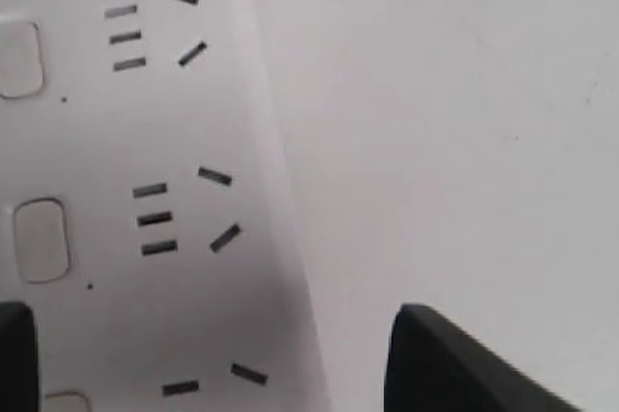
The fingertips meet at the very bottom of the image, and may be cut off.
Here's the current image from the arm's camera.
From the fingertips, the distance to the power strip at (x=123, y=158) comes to 6.2 cm.
